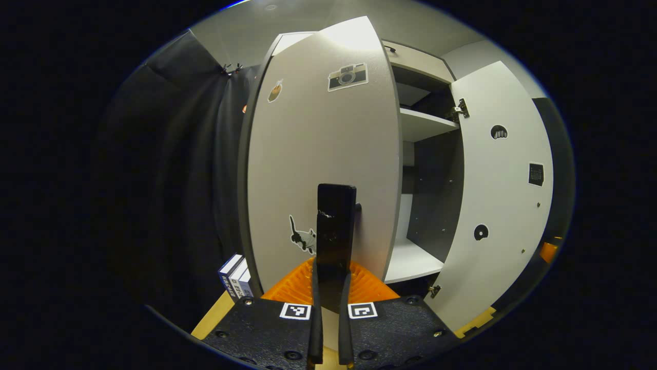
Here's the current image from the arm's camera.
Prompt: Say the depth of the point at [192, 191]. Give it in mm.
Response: roughly 530 mm

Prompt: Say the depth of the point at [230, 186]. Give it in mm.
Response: roughly 610 mm

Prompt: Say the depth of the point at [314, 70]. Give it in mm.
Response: roughly 145 mm

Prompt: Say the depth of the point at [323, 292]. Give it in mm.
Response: roughly 102 mm

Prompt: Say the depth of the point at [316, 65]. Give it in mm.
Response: roughly 143 mm

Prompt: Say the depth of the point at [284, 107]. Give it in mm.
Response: roughly 169 mm

